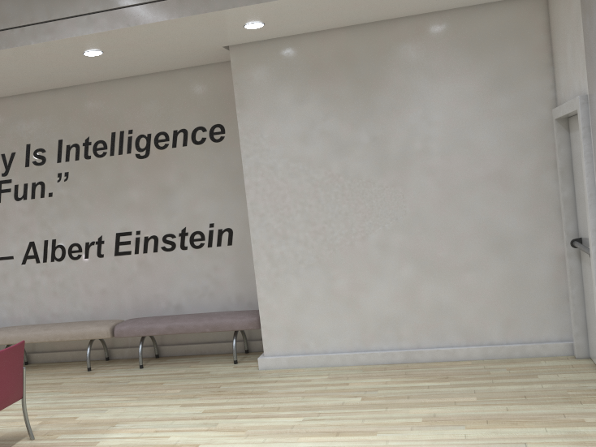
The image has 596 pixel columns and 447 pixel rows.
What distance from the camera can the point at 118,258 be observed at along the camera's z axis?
903 centimetres

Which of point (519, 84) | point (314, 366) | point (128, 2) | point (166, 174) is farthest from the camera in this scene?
point (166, 174)

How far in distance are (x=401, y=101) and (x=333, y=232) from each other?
151 centimetres

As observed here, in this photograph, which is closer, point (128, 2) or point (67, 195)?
point (128, 2)

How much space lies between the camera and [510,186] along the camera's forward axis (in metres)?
7.22

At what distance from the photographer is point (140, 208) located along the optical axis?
891 centimetres

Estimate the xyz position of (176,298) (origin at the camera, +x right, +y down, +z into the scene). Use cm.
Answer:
(-152, 94, 892)

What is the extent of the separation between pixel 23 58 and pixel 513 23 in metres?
4.81

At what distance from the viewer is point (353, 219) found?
755 cm

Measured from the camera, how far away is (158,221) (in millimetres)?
8880

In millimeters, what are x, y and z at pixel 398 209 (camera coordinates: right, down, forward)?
(1025, -141, 7448)

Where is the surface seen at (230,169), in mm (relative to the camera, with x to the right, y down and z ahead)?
(-819, -646, 8648)

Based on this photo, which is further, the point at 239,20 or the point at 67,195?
the point at 67,195

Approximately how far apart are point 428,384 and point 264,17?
3678 millimetres

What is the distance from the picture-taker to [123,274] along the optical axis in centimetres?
903

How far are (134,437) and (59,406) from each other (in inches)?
60.8

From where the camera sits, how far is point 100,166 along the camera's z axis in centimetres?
898

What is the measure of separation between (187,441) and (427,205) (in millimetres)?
3357

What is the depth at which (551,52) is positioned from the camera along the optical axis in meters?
7.05

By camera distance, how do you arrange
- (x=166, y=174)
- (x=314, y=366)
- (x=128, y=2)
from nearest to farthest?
(x=128, y=2)
(x=314, y=366)
(x=166, y=174)

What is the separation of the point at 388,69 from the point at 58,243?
4777mm

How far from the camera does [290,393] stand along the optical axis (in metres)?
6.85
